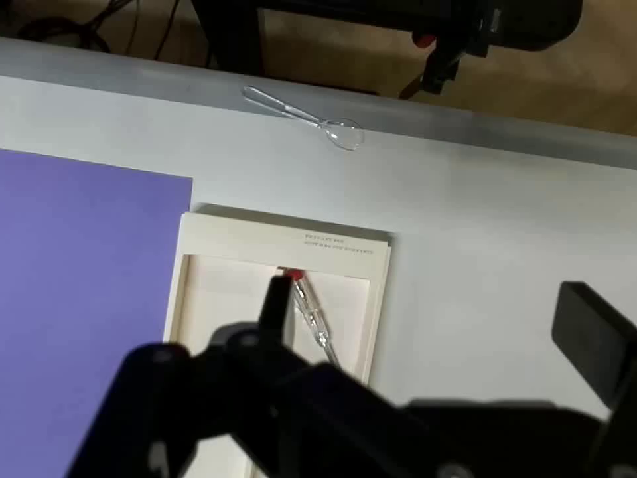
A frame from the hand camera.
(1) Measure the straight-line distance from pixel <83, 194> to pixel <46, 229>. Report lengths in mm. Return JSON.
Solution: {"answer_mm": 44}
(2) Give the depth of pixel <83, 194> relative to the camera. Report lengths in mm. Return JSON.
Solution: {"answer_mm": 438}
(3) pixel <46, 229> vs pixel <136, 46>, which is further away
Return JSON.
Solution: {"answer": "pixel <136, 46>"}
(4) So how far away from us is pixel <450, 278> in this picture? Report lengths in mm. Return JSON.
Solution: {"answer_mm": 469}
(5) Depth of pixel <580, 48> from the viewer? Report lengths in mm. Return JSON.
Solution: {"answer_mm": 1253}
(6) Is pixel <385, 352> less than 1100 millimetres away from where the picture was taken? Return JSON.
Solution: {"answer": true}
